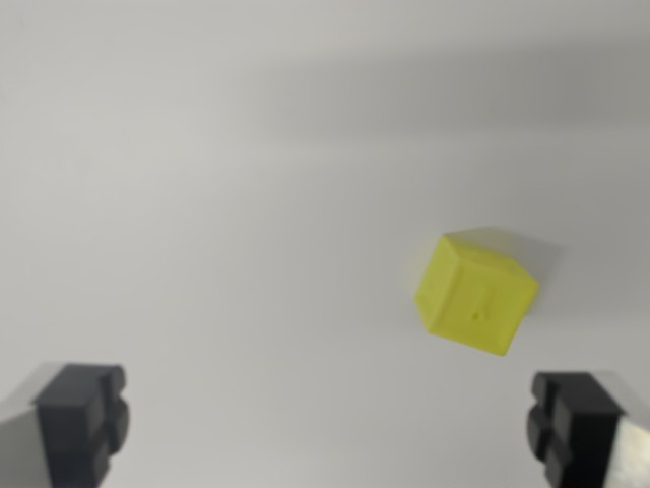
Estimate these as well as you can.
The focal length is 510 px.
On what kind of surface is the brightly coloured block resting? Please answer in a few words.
On a plain, pale surface
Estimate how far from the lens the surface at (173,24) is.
~323 mm
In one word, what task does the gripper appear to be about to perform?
Grasping
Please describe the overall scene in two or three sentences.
A single yellow cube lies on a plain, light grey or white surface, towards the right side of the view. Two dark gripper fingers are visible at the lower left and lower right corners. The surface is otherwise empty, apart from some soft shadows.
